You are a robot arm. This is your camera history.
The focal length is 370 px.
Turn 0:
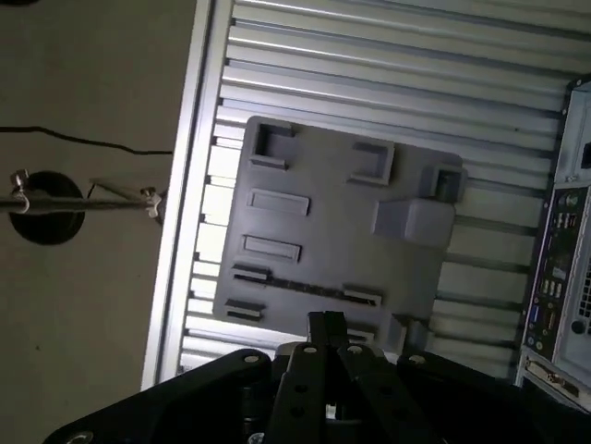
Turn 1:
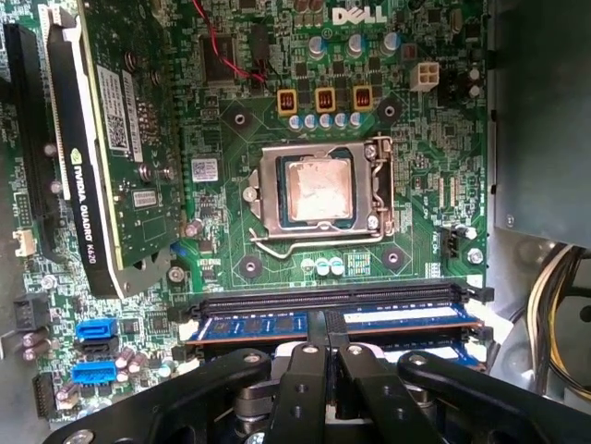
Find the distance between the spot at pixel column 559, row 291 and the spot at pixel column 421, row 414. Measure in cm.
around 15.7 cm
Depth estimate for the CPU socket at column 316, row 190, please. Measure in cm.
around 18.2 cm
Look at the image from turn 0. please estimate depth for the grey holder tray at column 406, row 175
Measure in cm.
around 35.9 cm
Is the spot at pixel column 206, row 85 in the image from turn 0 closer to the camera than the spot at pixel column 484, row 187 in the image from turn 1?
no
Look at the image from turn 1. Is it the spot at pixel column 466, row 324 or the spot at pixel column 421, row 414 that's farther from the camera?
the spot at pixel column 466, row 324
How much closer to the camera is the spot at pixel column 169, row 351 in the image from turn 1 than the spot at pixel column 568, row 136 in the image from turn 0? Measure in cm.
15.4 cm
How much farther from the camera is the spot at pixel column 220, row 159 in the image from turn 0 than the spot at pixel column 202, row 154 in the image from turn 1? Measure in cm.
18.4 cm
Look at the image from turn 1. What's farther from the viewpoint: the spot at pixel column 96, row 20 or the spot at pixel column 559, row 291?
the spot at pixel column 559, row 291
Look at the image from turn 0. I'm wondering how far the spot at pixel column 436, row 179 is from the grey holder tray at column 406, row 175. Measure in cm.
around 4.1 cm
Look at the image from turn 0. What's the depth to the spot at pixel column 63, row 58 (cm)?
around 113.2 cm
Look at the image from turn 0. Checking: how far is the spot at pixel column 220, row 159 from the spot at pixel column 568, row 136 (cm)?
around 34.2 cm
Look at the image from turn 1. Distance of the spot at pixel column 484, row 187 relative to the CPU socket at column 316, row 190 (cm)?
around 8.8 cm
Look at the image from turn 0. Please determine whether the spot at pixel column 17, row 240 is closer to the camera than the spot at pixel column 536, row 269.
no
